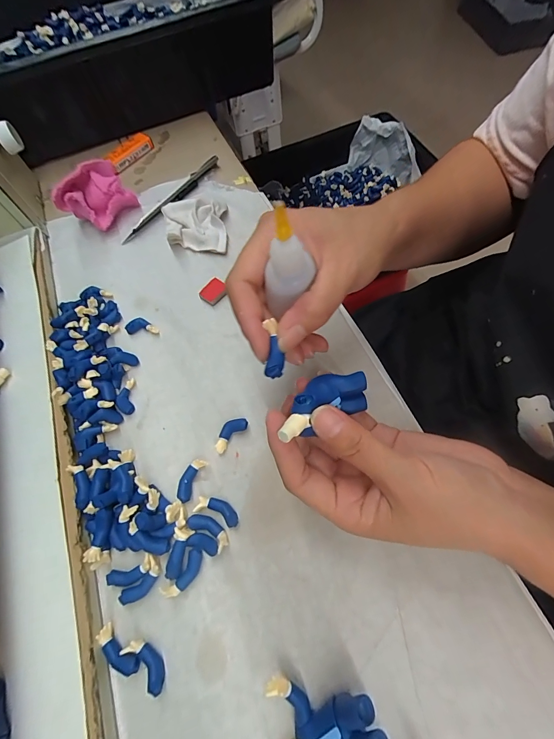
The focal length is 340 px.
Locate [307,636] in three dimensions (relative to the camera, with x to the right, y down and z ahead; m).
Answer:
(0.017, 0.149, 0.188)

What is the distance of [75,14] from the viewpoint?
1.567 ft

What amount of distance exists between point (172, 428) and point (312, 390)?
0.12 meters

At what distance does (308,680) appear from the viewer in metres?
0.18

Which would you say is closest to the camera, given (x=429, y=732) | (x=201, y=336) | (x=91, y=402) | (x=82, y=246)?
(x=429, y=732)

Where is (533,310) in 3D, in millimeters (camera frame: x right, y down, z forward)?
(152, -35, 201)

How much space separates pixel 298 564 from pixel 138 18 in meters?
0.75

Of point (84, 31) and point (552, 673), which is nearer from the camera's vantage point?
point (552, 673)

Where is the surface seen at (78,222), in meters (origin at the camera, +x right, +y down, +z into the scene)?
(-0.205, -0.152, 0.350)

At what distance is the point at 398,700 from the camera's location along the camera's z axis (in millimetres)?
174

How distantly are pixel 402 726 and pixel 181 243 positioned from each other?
0.37 m

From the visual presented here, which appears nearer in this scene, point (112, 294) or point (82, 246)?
point (112, 294)

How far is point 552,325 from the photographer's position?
0.19m

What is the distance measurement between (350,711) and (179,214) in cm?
37.9

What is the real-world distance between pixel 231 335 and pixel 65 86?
0.33 meters

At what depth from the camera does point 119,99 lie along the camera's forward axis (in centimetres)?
38.6

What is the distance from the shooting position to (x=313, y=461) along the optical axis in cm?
19.3

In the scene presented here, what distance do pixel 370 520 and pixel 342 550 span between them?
0.05m

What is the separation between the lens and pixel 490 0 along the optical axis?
1.84 metres

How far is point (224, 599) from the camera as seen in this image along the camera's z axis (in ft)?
0.65

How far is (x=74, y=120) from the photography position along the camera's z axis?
15.10 inches

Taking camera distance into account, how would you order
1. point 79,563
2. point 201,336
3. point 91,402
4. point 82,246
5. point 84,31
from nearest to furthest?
point 79,563, point 91,402, point 201,336, point 82,246, point 84,31

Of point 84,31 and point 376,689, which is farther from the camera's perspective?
point 84,31
